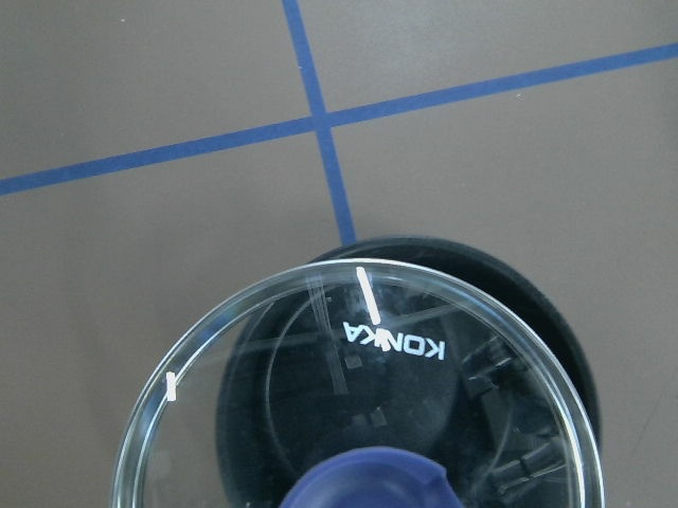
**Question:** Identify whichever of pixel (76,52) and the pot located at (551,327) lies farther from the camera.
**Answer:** Farther: pixel (76,52)

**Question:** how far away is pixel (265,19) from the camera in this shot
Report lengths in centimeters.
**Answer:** Looks like 32.7 cm.

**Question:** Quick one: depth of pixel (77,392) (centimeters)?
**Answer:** Somewhere near 30.0 cm.

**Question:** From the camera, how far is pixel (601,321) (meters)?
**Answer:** That's 0.315 m.

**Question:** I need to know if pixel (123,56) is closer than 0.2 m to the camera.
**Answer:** No.

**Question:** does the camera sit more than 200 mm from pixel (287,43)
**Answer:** Yes.

